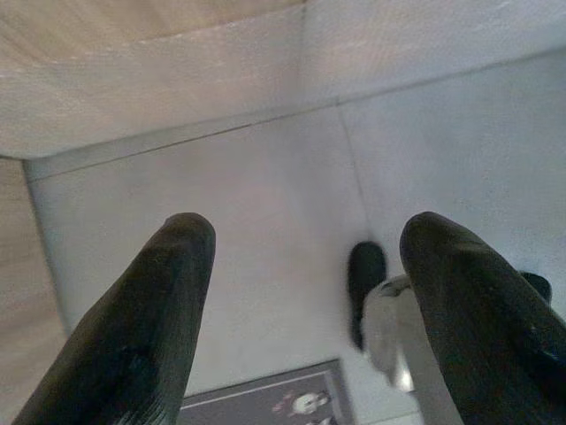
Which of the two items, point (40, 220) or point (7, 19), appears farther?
point (40, 220)

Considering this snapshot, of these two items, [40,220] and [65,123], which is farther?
[40,220]

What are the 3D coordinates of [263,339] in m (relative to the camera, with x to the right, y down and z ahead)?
(-0.038, 0.233, 0.633)

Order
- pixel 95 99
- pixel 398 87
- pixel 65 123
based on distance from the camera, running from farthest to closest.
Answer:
pixel 398 87 > pixel 65 123 > pixel 95 99

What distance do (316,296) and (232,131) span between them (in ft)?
1.07

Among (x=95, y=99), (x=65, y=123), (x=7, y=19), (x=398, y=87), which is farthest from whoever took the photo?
(x=398, y=87)

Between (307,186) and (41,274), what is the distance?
0.49 meters

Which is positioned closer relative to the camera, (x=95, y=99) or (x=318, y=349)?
(x=95, y=99)

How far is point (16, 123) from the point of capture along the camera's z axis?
46.4cm

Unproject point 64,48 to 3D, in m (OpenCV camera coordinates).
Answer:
(-0.201, -0.147, 0.320)

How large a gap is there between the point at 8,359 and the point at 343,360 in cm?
52.2

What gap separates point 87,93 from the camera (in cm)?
41.6

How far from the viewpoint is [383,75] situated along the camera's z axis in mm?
590

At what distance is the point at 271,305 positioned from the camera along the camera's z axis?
0.63 metres

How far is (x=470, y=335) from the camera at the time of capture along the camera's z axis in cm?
6.7

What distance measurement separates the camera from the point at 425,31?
43.9 centimetres

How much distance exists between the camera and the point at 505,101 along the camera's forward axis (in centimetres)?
61.3

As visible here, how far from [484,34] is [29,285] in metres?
0.79

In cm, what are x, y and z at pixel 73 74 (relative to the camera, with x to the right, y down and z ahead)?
(-22.2, -14.1, 36.9)

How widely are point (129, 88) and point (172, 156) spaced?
0.666ft

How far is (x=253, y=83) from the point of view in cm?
49.9

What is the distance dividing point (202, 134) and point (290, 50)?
0.26 m

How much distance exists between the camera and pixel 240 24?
0.34 meters
